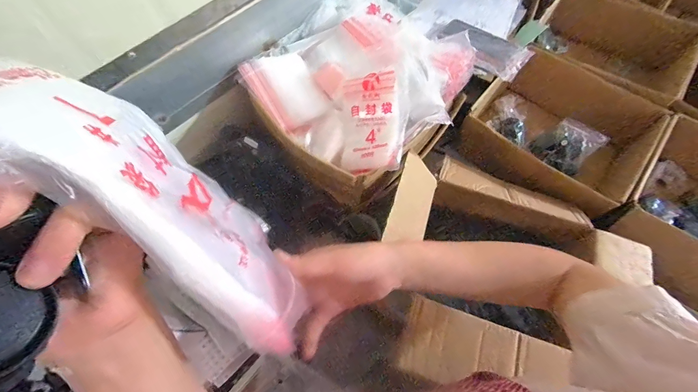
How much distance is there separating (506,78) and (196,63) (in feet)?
1.803

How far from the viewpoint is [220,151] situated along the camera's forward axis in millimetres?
490

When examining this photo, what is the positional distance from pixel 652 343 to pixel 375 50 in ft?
1.633

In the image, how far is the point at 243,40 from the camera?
0.486m

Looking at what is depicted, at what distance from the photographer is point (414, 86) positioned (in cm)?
46.2

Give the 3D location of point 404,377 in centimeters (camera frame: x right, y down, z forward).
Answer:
(7.6, 24.7, 42.2)

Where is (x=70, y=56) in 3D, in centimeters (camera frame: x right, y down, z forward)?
(-30.0, -15.1, 33.9)

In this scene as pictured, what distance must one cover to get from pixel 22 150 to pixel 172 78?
38.5cm

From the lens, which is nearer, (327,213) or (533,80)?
(327,213)

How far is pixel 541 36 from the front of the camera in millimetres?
778

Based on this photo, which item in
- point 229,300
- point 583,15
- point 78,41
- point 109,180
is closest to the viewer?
point 109,180

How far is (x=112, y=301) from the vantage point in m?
0.168

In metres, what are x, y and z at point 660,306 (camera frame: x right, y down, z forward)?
(0.265, 0.094, 0.263)

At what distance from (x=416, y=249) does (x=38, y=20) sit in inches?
17.53

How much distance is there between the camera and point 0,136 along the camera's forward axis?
115 millimetres

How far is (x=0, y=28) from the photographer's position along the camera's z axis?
0.292 m

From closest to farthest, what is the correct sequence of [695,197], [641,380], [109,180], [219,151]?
[109,180], [641,380], [219,151], [695,197]

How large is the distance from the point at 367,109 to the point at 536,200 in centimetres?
34.4

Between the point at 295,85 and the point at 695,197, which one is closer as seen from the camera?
the point at 295,85

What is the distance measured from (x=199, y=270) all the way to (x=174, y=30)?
0.376m

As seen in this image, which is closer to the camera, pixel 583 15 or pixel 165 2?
pixel 165 2

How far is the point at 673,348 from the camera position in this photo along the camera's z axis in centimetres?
22.5

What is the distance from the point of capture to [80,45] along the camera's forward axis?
34.0 centimetres
